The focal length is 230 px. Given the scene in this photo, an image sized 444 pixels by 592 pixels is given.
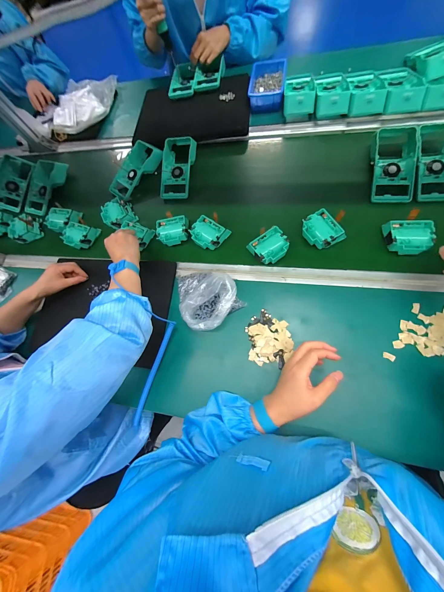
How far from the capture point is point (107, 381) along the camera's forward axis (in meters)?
0.347

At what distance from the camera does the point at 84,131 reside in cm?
83.5

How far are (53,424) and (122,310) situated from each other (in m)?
0.172

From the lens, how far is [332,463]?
0.273 meters

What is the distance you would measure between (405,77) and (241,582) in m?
0.995

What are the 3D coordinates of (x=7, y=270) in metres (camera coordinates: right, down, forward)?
(-0.611, -0.074, 0.658)

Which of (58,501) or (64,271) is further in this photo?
(64,271)

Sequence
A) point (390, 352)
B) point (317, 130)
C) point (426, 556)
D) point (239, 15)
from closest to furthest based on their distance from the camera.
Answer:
point (426, 556) < point (390, 352) < point (317, 130) < point (239, 15)

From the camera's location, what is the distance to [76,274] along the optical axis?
1.951 feet

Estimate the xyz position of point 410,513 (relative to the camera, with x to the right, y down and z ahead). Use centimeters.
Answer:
(17.7, 20.4, 21.7)

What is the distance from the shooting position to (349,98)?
1.919 feet

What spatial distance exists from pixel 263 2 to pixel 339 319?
990mm

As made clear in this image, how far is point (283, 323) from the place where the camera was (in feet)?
1.567

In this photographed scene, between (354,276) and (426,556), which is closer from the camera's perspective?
(426,556)

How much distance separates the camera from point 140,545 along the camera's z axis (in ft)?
0.636

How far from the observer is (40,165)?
0.759m

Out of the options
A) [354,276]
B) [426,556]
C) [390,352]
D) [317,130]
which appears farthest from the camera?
[317,130]

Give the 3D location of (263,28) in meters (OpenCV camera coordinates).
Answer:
(0.132, -0.849, 0.734)

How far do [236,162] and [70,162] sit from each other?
70.1 cm

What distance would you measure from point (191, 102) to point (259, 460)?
3.106ft

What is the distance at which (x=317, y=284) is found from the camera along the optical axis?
49.5cm

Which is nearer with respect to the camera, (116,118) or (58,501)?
(58,501)

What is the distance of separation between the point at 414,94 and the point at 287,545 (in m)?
0.881
